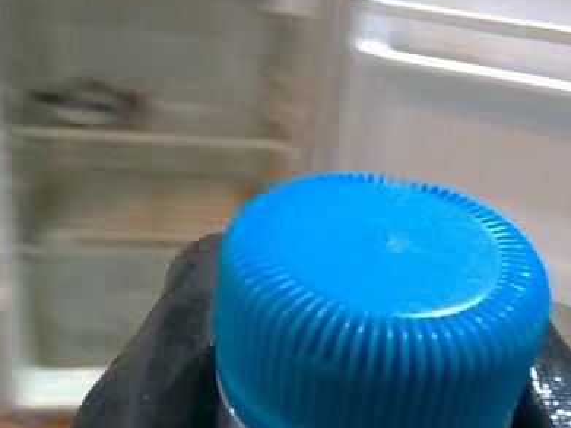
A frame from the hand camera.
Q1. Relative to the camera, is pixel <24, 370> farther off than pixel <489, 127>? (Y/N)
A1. Y

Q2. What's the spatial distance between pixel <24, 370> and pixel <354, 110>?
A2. 62.5 centimetres

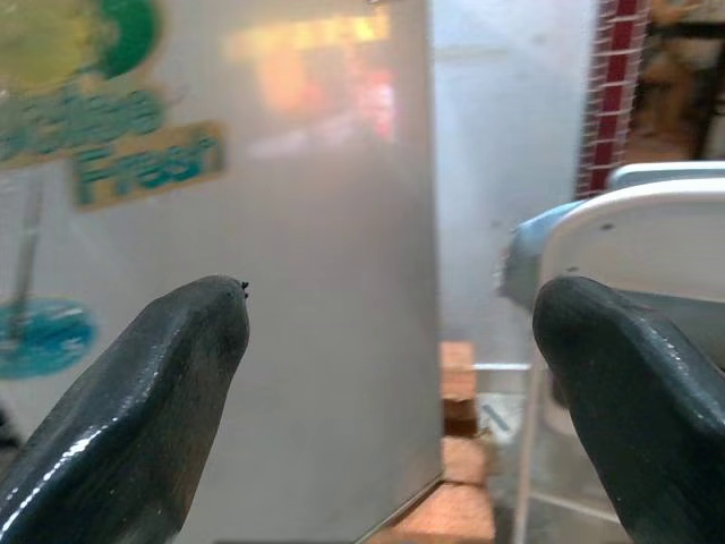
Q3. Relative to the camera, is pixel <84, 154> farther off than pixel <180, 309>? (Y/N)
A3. Y

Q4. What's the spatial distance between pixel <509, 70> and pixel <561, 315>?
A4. 89.1 centimetres

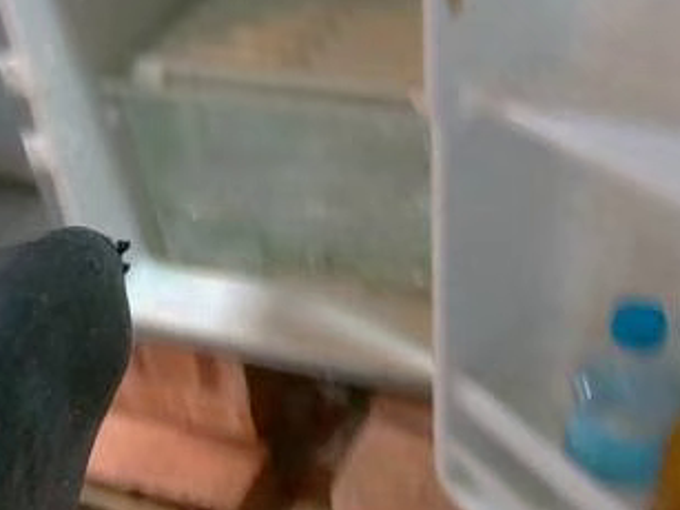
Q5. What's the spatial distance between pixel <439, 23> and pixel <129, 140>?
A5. 49.9 centimetres

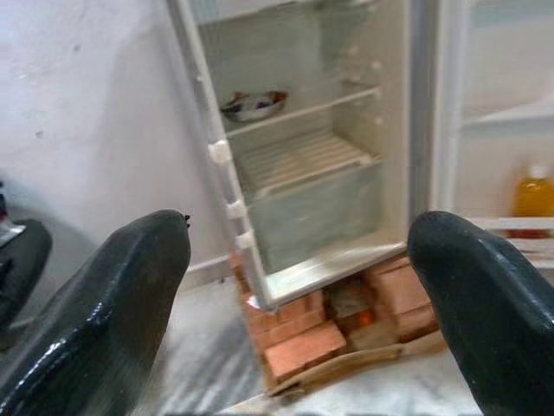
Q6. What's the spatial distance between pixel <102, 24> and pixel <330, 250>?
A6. 81.3 centimetres

